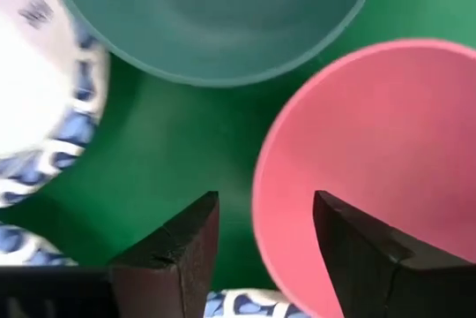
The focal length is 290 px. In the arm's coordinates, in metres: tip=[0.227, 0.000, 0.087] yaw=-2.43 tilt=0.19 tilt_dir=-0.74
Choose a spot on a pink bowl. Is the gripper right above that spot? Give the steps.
Pink bowl: at (399, 133)
Where the gripper would land: (268, 180)
Offset right in the image ≈ 0.090 m
Offset up in the image ≈ 0.020 m
Image right, in the arm's axes = (cos(yaw), sin(yaw)) = (cos(-2.43), sin(-2.43)) = (-0.757, -0.653)
Image up, in the arm's axes = (-sin(yaw), cos(yaw)) = (0.653, -0.757)
Move = offset right * image right + offset up * image up = 0.090 * (-0.757, -0.653) + 0.020 * (0.653, -0.757) = (-0.055, -0.074) m
New position = tip + move = (0.227, 0.000) + (-0.055, -0.074) = (0.172, -0.074) m
Length of the move = sqrt((-0.055)^2 + (-0.074)^2) = 0.092 m
Lined up (within 0.02 m)? 0.092 >= 0.02, so no
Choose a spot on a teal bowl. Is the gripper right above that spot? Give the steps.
Teal bowl: at (213, 43)
Where the gripper would land: (268, 180)
Offset right in the image ≈ -0.032 m
Offset up in the image ≈ 0.074 m
Image right, in the arm's axes = (cos(yaw), sin(yaw)) = (cos(-2.43), sin(-2.43)) = (-0.757, -0.653)
Image up, in the arm's axes = (-sin(yaw), cos(yaw)) = (0.653, -0.757)
Move = offset right * image right + offset up * image up = -0.032 * (-0.757, -0.653) + 0.074 * (0.653, -0.757) = (0.073, -0.035) m
New position = tip + move = (0.227, 0.000) + (0.073, -0.035) = (0.300, -0.035) m
Length of the move = sqrt(0.073^2 + (-0.035)^2) = 0.081 m
Lined up (within 0.02 m)? 0.081 >= 0.02, so no
